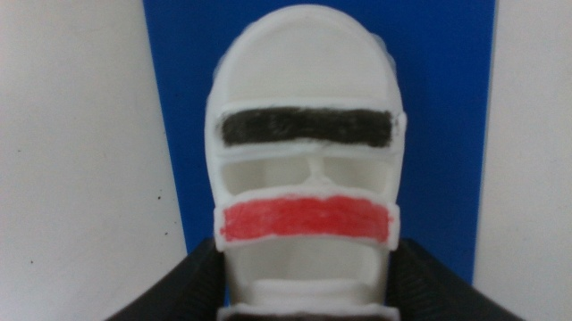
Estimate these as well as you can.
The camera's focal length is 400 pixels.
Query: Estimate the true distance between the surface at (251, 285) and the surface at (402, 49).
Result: 90 mm or so.
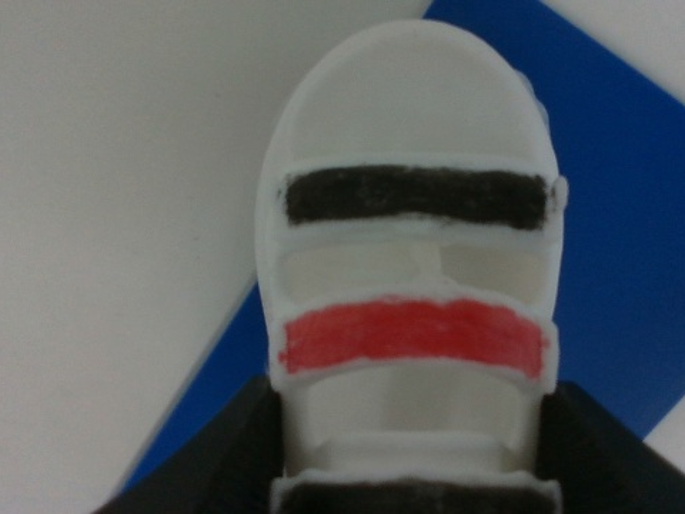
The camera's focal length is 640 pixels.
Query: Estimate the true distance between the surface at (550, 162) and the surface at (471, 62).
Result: 49 mm or so.
